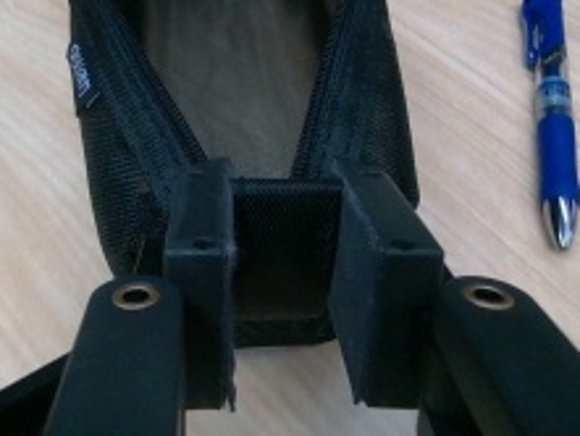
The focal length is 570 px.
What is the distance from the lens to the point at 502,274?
182mm

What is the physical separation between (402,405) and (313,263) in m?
0.03

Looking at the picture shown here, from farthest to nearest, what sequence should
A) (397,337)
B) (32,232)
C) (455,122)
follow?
1. (455,122)
2. (32,232)
3. (397,337)

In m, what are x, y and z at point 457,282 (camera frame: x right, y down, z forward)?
(0.022, 0.008, 0.079)

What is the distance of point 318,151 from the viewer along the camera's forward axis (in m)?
0.11

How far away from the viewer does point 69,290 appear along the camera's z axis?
168 millimetres

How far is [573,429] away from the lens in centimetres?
5.6

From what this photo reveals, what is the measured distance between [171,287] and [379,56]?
0.09m

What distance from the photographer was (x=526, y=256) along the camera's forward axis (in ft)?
0.61

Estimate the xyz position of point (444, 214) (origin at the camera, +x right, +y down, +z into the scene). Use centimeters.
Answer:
(5.0, -0.2, 19.4)

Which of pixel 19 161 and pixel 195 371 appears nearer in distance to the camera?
pixel 195 371

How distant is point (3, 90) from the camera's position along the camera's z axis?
217 mm

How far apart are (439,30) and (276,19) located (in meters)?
0.07

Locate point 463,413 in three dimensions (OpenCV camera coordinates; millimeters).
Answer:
(20, 23, 72)

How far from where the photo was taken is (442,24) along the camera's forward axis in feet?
0.84

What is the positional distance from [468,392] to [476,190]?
0.471 feet

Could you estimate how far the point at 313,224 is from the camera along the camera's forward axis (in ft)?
0.31

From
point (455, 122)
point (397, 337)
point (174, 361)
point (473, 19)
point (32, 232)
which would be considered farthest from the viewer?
point (473, 19)

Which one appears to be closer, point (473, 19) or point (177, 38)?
point (177, 38)

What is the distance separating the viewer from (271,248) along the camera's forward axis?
95 millimetres

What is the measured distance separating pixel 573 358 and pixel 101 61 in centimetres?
11.5

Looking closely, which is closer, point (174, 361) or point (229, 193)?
point (174, 361)

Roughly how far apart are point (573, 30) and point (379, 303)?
23.2 cm
